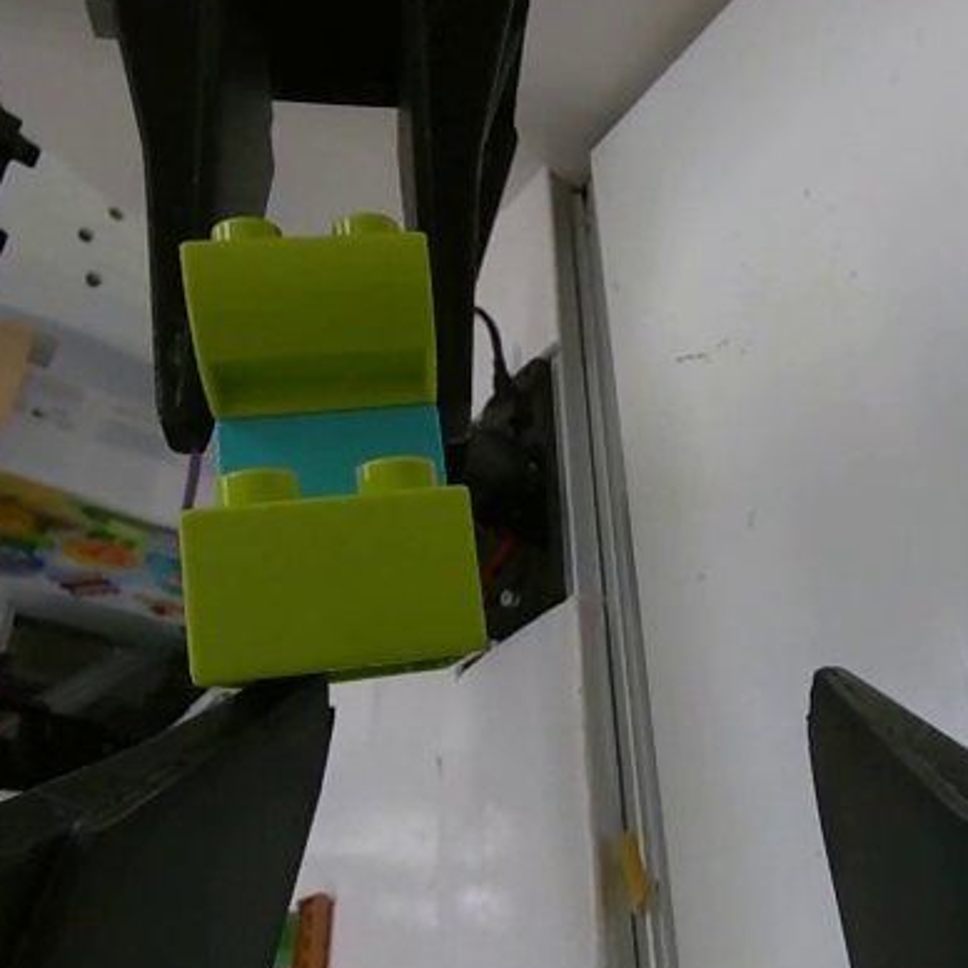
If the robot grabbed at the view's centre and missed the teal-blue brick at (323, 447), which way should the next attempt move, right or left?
Left.
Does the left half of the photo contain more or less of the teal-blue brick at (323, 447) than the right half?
More.
